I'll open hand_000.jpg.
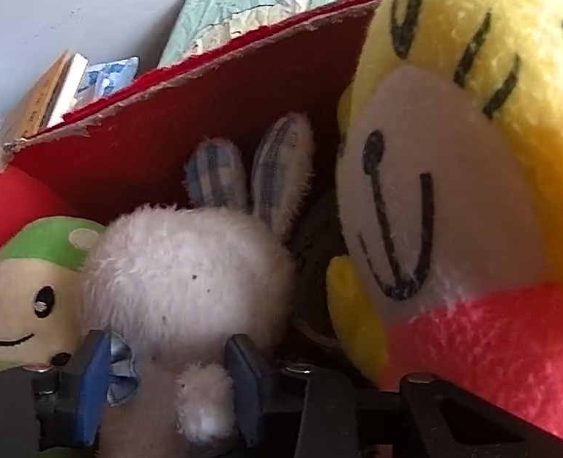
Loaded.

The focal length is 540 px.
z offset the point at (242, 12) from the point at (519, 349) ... 40 cm
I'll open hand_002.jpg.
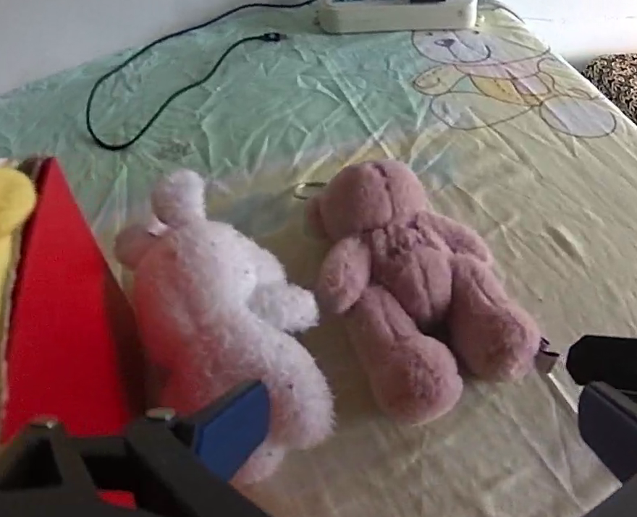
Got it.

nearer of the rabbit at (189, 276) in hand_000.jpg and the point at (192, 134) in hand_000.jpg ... The rabbit at (189, 276) in hand_000.jpg
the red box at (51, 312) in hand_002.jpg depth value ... 19 cm
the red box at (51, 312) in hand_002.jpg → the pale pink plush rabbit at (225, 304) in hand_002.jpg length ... 8 cm
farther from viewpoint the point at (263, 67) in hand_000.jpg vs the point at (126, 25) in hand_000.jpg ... The point at (126, 25) in hand_000.jpg
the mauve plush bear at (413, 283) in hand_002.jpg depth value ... 26 cm
